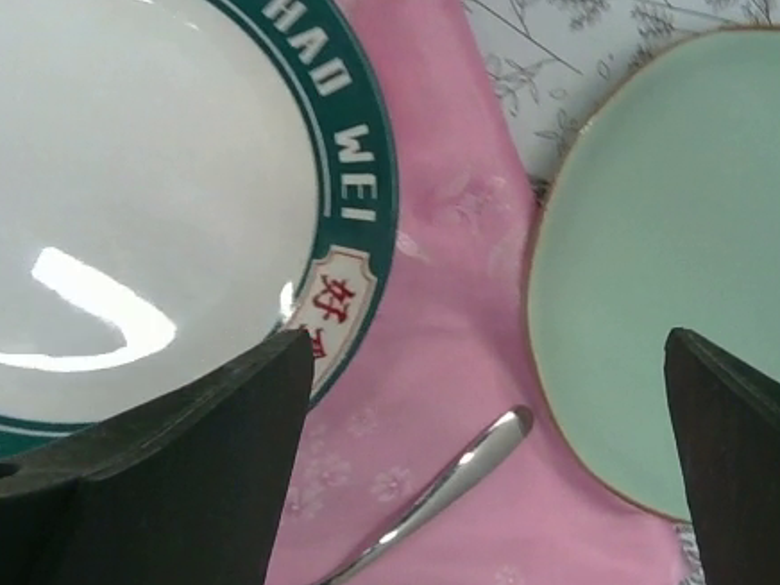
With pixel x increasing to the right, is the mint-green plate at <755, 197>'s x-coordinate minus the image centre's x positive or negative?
Positive.
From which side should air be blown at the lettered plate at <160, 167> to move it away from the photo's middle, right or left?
Right.
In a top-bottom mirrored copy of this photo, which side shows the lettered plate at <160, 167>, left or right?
Left.
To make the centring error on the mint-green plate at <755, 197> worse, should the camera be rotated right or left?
Left.
